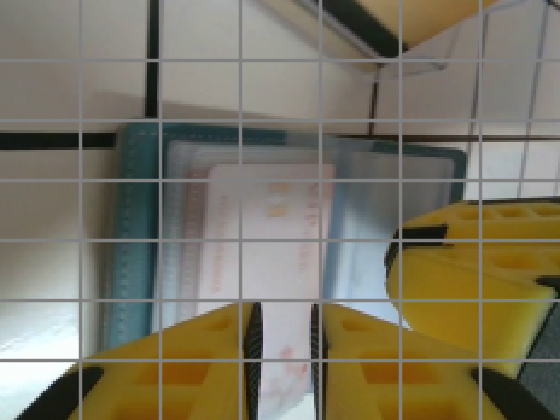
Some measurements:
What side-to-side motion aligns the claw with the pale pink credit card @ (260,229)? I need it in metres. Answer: 0.008 metres left
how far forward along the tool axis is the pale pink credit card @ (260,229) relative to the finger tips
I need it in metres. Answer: 0.040 metres
